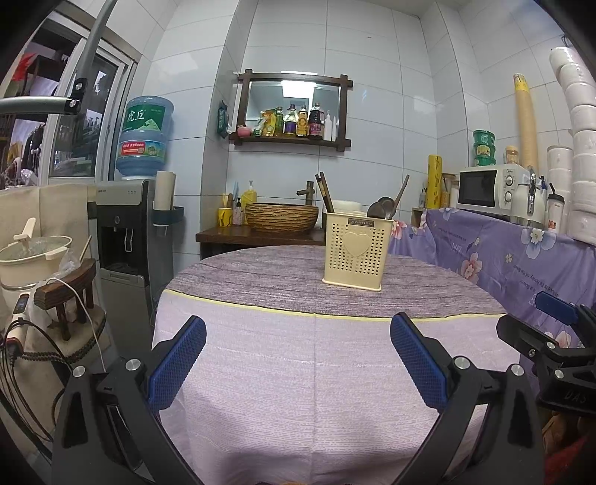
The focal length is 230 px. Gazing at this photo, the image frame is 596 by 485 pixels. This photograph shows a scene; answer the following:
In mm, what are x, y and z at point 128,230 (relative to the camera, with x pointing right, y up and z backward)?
(-738, 88, -786)

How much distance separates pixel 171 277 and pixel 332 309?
1.023 metres

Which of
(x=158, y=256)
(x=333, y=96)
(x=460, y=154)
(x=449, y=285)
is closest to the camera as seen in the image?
(x=449, y=285)

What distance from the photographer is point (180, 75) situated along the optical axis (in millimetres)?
866

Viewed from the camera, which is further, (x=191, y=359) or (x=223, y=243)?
(x=223, y=243)

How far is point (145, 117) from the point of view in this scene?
2.348 ft

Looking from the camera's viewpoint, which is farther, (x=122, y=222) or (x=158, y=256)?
(x=158, y=256)

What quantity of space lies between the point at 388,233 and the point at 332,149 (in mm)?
1127

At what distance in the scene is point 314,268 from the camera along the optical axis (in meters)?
0.610

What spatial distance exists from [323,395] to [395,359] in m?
0.112

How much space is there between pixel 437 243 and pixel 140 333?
5.366ft

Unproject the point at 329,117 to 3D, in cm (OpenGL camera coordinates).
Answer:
(19.0, 83.9, -126.0)

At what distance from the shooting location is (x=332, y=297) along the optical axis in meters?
0.429

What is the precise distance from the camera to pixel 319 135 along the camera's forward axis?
48.78 inches

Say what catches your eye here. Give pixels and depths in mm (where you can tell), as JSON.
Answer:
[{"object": "white microwave", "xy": [492, 187]}, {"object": "round table", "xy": [298, 373], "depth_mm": 224}, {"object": "floral purple cloth", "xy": [503, 254]}, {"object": "woven basin", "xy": [281, 216], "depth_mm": 1035}, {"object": "water dispenser", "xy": [125, 231]}, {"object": "cream perforated utensil holder", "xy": [357, 254], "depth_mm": 468}]

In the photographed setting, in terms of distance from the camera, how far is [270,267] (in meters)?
0.584

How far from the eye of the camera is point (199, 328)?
100 millimetres

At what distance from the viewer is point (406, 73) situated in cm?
122.6
